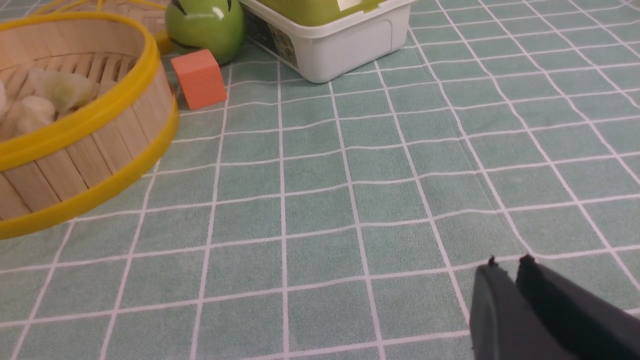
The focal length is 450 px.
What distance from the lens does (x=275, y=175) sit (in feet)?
1.084

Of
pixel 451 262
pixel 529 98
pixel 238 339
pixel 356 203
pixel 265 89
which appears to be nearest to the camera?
pixel 238 339

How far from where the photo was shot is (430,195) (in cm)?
30.4

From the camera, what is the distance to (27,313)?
260mm

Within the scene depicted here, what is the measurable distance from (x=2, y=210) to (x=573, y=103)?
419 millimetres

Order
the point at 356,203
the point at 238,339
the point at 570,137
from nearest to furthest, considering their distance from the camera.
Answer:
1. the point at 238,339
2. the point at 356,203
3. the point at 570,137

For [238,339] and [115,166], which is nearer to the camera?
[238,339]

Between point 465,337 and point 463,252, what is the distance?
0.054 meters

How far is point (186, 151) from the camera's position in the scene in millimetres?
361

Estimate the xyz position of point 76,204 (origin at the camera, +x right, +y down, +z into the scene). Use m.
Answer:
(-0.173, 0.011, 0.312)

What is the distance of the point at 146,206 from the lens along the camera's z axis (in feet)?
1.040

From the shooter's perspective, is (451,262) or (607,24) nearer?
(451,262)

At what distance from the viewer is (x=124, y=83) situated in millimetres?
314

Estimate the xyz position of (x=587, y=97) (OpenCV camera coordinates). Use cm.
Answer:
(20.9, -7.4, 37.0)

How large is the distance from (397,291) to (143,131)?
8.57 inches

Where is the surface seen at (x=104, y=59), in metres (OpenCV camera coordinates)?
(-0.215, -0.123, 0.435)

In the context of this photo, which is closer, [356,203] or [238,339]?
[238,339]

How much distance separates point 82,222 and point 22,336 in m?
0.085

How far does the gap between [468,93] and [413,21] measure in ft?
0.513

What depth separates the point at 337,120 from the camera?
0.375m

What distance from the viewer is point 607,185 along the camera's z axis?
297mm

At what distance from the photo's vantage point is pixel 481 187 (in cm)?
30.5

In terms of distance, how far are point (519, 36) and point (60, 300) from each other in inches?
17.75
